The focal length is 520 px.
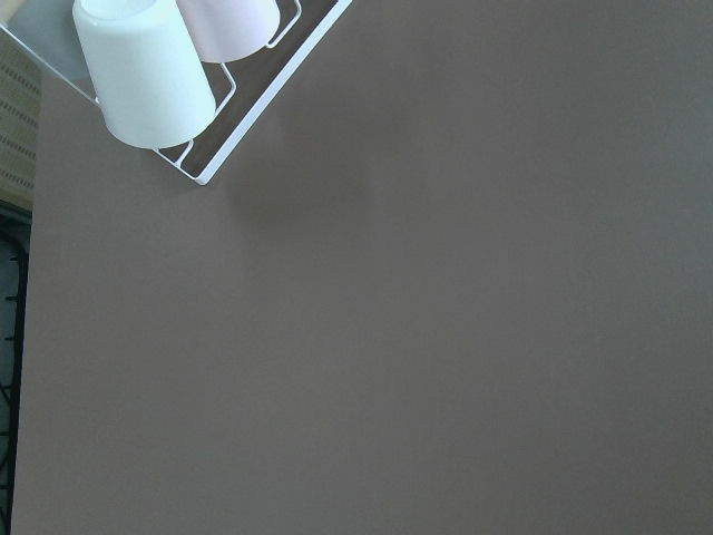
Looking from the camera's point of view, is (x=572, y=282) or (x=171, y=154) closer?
(x=572, y=282)

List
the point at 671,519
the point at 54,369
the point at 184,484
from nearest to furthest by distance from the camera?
the point at 671,519, the point at 184,484, the point at 54,369

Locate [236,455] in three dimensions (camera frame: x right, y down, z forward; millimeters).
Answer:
(-93, 144, 403)

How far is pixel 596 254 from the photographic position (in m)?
0.39

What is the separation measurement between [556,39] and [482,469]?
352mm

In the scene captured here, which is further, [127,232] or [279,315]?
[127,232]

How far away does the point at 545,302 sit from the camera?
1.286 feet

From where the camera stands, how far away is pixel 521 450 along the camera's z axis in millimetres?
373

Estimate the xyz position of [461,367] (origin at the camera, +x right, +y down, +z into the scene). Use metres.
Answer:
(0.079, 0.073, 0.391)

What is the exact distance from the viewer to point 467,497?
372 mm

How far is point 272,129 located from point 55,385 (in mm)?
286

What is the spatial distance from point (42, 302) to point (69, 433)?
4.59 inches

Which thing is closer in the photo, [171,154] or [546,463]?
[546,463]

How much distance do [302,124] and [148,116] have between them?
0.541ft

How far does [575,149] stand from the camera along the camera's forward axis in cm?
41.3

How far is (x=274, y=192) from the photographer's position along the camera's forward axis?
1.458ft

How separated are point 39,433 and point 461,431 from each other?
346 mm

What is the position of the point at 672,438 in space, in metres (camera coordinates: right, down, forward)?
(0.220, 0.117, 0.360)

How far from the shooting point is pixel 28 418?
0.43 meters

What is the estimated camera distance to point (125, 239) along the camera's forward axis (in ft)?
1.50

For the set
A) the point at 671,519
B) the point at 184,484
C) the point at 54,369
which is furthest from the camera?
the point at 54,369

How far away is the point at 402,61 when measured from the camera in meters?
0.45

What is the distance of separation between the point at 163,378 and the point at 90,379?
0.07m
